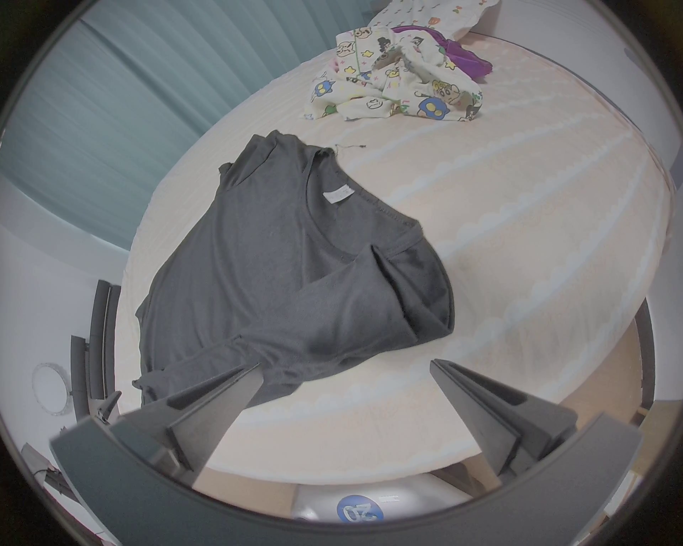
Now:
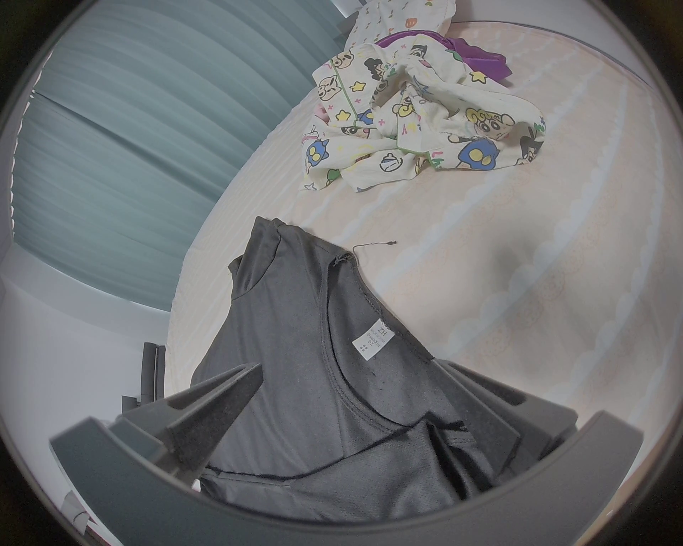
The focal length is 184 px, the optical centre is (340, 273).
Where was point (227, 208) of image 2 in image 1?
[216, 137]
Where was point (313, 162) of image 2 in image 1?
[318, 93]
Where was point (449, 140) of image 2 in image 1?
[415, 94]
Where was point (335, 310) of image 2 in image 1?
[313, 181]
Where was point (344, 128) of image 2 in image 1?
[348, 77]
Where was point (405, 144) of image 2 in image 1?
[387, 94]
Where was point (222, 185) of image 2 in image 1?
[212, 120]
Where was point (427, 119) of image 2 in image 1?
[405, 81]
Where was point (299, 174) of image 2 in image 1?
[301, 108]
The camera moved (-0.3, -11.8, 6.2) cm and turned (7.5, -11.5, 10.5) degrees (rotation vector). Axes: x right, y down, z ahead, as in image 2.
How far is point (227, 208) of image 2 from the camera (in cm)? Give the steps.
Same point in image 1: (216, 137)
Lens distortion: too large to triangulate
Estimated depth ≈ 68.5 cm
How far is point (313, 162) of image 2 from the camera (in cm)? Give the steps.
Same point in image 1: (318, 93)
Lens distortion: too large to triangulate
Estimated depth ≈ 21.9 cm
